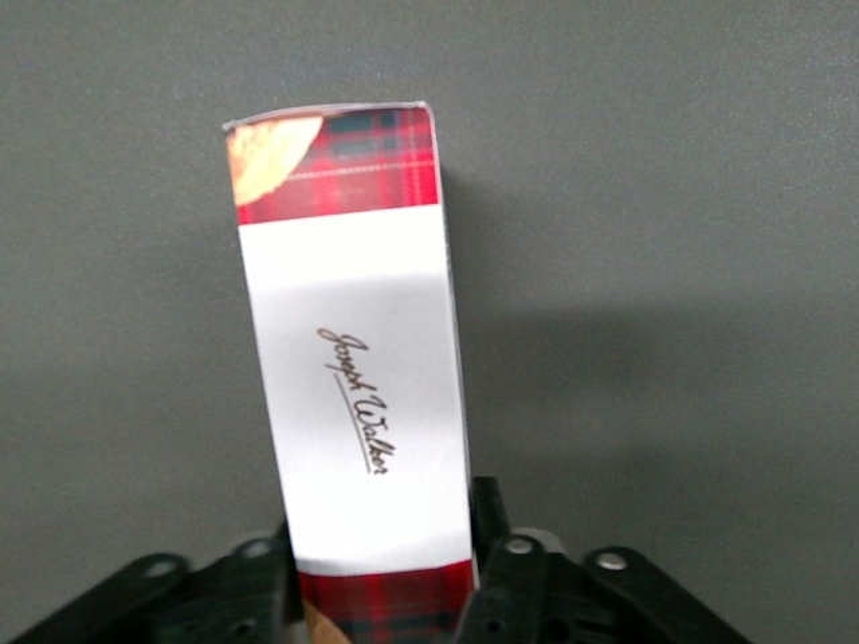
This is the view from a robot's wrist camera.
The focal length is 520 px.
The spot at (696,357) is 0 in above the work surface.
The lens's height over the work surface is 7 in.
